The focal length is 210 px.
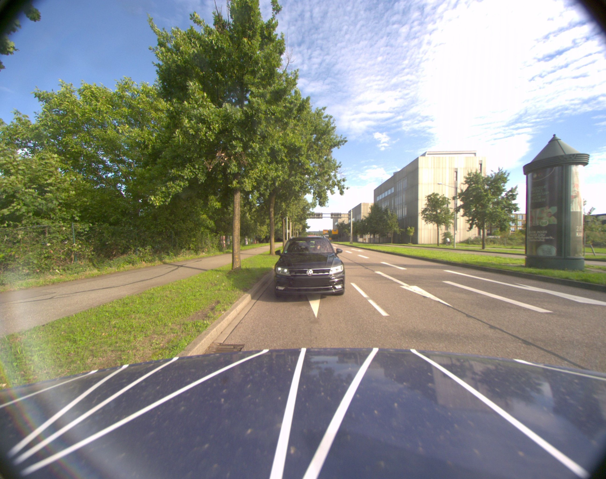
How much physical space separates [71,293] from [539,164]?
1660cm

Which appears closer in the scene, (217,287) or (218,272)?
(217,287)

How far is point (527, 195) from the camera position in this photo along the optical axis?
30.1ft

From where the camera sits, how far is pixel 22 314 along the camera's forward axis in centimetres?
431

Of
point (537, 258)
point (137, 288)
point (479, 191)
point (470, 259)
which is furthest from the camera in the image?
point (479, 191)

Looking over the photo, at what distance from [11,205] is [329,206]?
1550 centimetres

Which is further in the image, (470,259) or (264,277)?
(470,259)

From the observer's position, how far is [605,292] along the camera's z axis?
5396mm

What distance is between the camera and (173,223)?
13171 mm

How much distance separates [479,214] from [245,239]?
40.0 metres

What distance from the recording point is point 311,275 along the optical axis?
16.1 ft

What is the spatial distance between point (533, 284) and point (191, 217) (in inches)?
676

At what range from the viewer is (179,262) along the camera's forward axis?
12.7 meters

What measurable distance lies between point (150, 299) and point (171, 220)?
27.1ft

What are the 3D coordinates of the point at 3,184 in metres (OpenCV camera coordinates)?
(-9.82, -1.86, 6.94)

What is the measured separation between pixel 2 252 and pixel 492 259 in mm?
20252

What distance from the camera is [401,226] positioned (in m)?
58.4

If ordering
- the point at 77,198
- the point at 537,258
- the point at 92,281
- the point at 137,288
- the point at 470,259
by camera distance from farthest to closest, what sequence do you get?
the point at 470,259 > the point at 77,198 > the point at 537,258 > the point at 92,281 > the point at 137,288

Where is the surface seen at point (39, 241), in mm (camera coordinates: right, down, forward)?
(-10485, -27, 8436)

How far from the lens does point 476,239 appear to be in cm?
5433

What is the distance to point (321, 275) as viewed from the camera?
16.7ft

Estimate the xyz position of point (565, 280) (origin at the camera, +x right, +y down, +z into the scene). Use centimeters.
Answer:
(777, 115, 633)

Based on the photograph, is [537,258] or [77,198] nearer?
[537,258]
